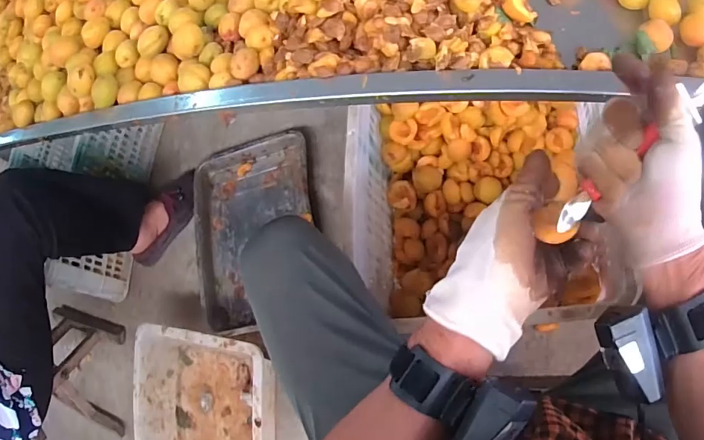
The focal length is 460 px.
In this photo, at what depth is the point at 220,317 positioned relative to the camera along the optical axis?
932 mm

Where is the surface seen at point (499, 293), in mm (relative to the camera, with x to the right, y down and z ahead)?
(92, 47, 276)

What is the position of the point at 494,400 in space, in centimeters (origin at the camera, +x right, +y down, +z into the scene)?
(8.0, 11.0, 25.1)

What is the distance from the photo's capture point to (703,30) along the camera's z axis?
367mm

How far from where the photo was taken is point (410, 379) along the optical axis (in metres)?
0.28

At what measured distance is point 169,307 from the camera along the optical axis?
0.99m

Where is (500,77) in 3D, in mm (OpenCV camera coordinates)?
(132, -132, 390)

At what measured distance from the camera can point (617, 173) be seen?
258mm

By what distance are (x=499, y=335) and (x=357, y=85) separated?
0.28 m

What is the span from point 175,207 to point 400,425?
853mm

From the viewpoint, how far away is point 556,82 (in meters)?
0.37

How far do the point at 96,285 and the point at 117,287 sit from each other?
0.257ft

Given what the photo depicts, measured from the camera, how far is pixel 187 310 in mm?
969

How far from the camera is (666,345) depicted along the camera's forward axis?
240 millimetres

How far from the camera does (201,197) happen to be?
3.302 ft
